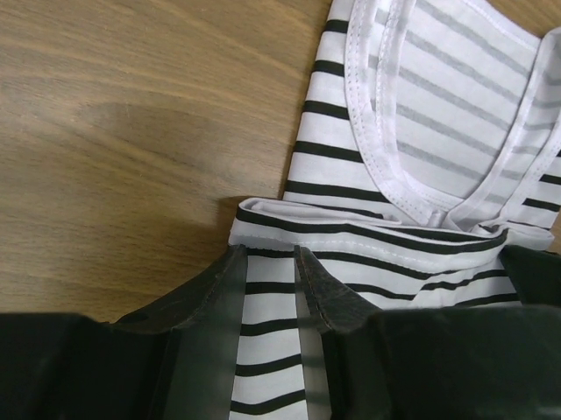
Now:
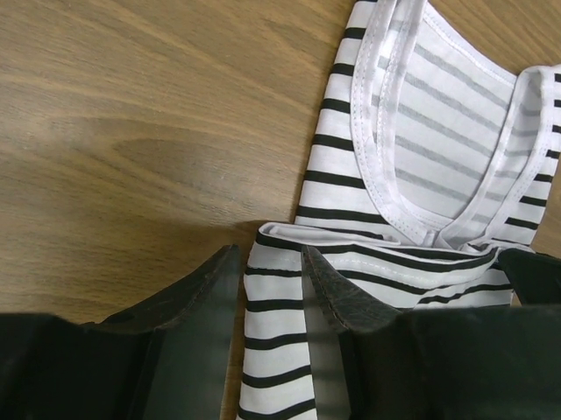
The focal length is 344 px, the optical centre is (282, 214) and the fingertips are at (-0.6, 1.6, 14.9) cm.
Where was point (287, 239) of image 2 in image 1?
[272, 216]
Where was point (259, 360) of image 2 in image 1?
[245, 346]
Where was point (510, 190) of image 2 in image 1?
[529, 167]
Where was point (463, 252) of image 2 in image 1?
[472, 234]
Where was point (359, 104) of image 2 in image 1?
[355, 66]
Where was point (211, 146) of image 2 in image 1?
[187, 113]
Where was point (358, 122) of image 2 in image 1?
[353, 87]
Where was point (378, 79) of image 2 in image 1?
[375, 36]
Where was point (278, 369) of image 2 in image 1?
[265, 357]
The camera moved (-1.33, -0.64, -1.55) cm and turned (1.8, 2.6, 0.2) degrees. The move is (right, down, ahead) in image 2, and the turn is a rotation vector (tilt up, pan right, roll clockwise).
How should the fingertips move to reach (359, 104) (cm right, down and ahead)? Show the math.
In image 1: (355, 66)
Lens distortion: small
Corrected for the turn = (355, 66) rotated by (-1.8, -2.6, -0.2) degrees = (338, 80)
Parallax in y = 80 - 104 = -24 px
Pixels from centre = 80 - 214 = -134 px
Depth = (focal length × move down - pixels from centre × move ahead) / parallax = (344 × (-0.64) - (-134) × (-1.55)) / (-24) = (-220.16 - 207.7) / (-24) = -427.86 / (-24) = 17.8 cm
Right of the camera = (x - centre x) × depth / focal length = (359 - 282) × 17.8 / 344 = 4.0 cm
Down from the camera = (y - centre y) × depth / focal length = (104 - 214) × 17.8 / 344 = -5.7 cm
Offset = (right, down, depth) - fingertips = (4.0, -5.7, 17.8) - (-0.6, 1.6, 14.9) = (4.6, -7.3, 2.9) cm
Between the fingers? no
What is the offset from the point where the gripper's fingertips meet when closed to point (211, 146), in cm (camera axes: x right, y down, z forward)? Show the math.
In image 1: (187, 113)
Lens distortion: small
Corrected for the turn = (187, 113) rotated by (-1.8, -2.6, -0.2) degrees = (171, 124)
Parallax in x = 171 - 211 = -40 px
Pixels from centre = 171 - 282 = -111 px
Depth = (focal length × move right - pixels from centre × move ahead) / parallax = (344 × (-1.33) - (-111) × (-1.55)) / (-40) = (-457.52 - 172.05) / (-40) = -629.57 / (-40) = 15.7 cm
Right of the camera = (x - centre x) × depth / focal length = (211 - 282) × 15.7 / 344 = -3.2 cm
Down from the camera = (y - centre y) × depth / focal length = (146 - 214) × 15.7 / 344 = -3.1 cm
Offset = (right, down, depth) - fingertips = (-3.2, -3.1, 15.7) - (-0.6, 1.6, 14.9) = (-2.6, -4.7, 0.8) cm
Between the fingers? no
